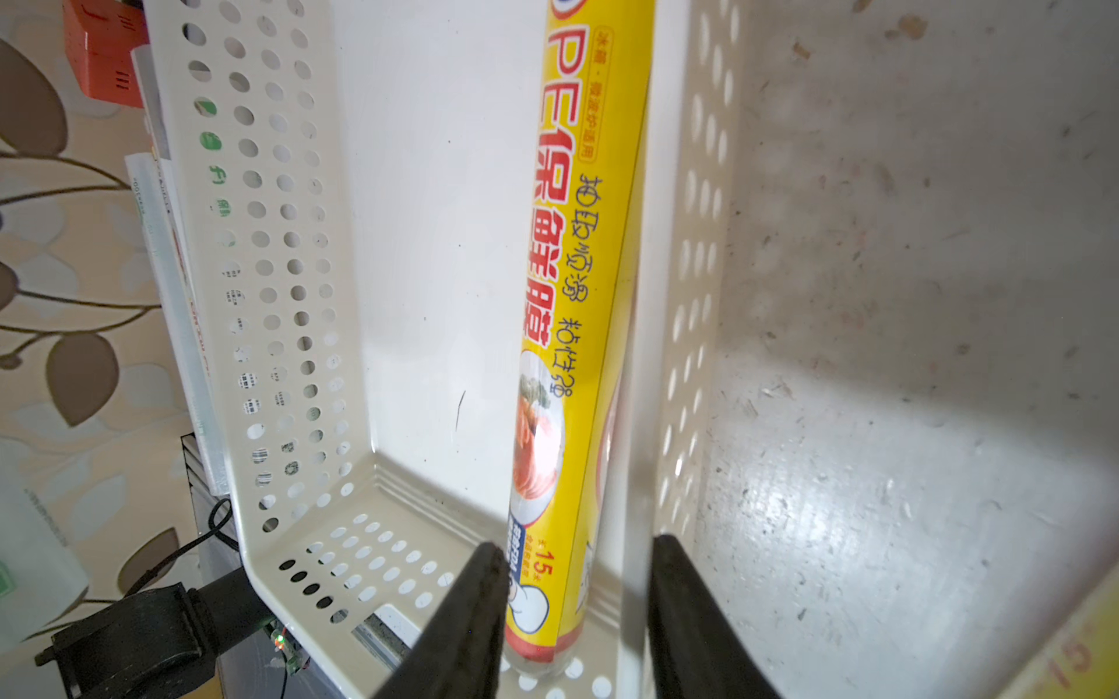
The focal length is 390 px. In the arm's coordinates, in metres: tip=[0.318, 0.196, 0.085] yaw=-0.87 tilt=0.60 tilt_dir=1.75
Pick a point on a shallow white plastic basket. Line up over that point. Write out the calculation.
Shallow white plastic basket: at (359, 239)
Going straight down, the gripper lands at: (665, 447)
Offset right in the image: about -0.196 m
Offset up in the image: about 0.084 m
Image right, in the arm's axes = (cos(yaw), sin(yaw)) = (cos(-0.87), sin(-0.87)) = (0.645, -0.764)
Image up, in the arm's axes = (-sin(yaw), cos(yaw)) = (0.764, 0.645)
Move = offset right * image right + offset up * image up = -0.196 * (0.645, -0.764) + 0.084 * (0.764, 0.645) = (-0.062, 0.204) m
New position = tip + move = (0.318, 0.196) + (-0.062, 0.204) = (0.256, 0.400) m
Distance to move = sqrt((-0.062)^2 + 0.204^2) = 0.213 m
Lined up already (within 0.02 m)? 0.213 >= 0.02, so no
